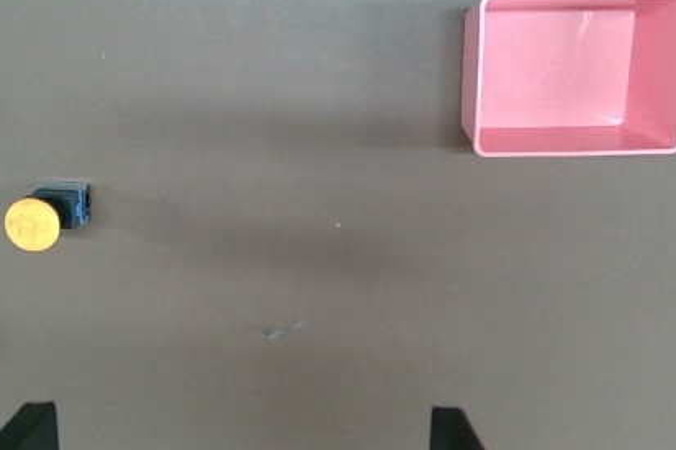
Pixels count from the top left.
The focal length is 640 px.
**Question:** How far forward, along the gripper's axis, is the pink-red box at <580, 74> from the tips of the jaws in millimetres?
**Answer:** ~337 mm.

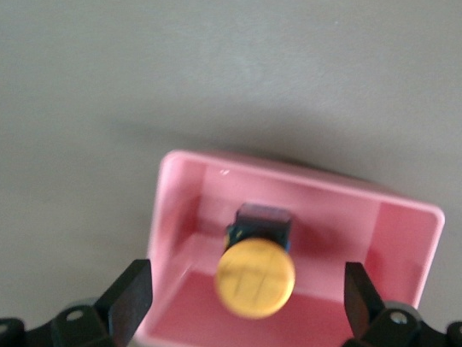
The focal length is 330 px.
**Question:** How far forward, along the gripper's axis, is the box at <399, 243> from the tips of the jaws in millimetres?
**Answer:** ~36 mm.

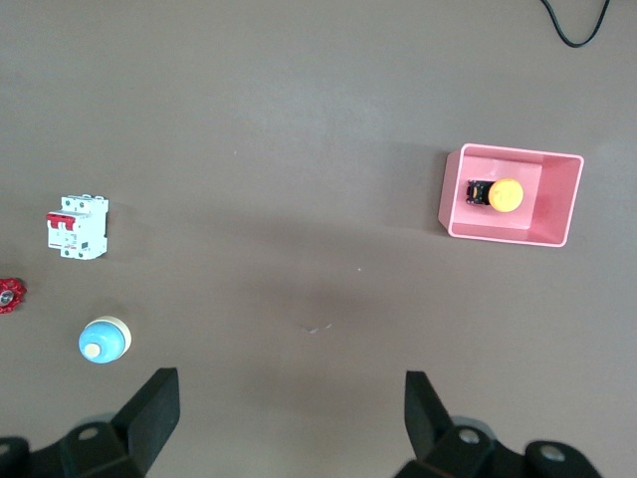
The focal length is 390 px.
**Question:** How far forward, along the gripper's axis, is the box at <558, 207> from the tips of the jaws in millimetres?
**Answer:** ~316 mm.

